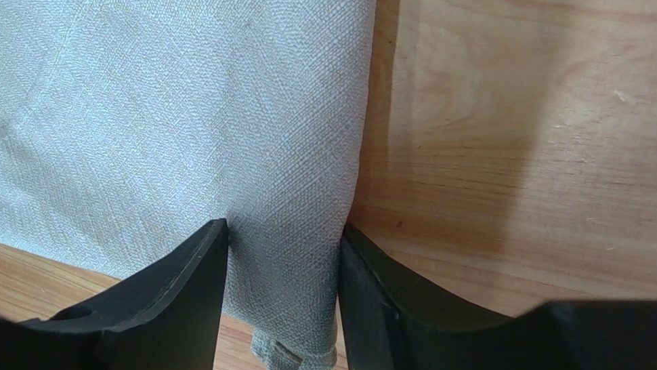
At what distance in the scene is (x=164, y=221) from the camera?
0.171 meters

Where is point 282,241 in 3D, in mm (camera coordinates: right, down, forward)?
(-15, 18, 136)

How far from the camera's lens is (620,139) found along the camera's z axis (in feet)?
0.393

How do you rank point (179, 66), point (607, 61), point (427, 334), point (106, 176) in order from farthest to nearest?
point (106, 176)
point (179, 66)
point (607, 61)
point (427, 334)

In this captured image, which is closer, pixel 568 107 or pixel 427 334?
pixel 427 334

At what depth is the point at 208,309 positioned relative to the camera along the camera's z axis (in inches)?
4.24

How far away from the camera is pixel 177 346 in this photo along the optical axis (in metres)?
0.077

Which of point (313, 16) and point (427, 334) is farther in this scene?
point (313, 16)

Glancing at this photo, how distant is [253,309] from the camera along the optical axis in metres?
0.146

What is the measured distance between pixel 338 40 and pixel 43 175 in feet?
0.501

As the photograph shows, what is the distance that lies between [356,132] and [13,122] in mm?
164

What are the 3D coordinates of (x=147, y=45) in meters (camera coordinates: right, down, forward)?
(-0.066, -0.051, 0.152)

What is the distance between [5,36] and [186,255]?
0.487ft

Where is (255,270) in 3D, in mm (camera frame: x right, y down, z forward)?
(-24, 28, 142)

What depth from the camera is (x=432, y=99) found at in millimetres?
132

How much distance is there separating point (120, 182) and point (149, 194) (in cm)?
1.6

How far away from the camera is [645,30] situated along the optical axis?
0.112 meters

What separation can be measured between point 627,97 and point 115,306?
128 mm

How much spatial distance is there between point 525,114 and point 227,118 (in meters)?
0.091

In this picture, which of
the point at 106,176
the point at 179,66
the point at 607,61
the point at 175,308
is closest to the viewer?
the point at 175,308

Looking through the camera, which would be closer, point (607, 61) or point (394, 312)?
point (394, 312)

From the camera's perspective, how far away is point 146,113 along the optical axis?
161 millimetres

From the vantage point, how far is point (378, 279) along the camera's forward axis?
9.5 cm
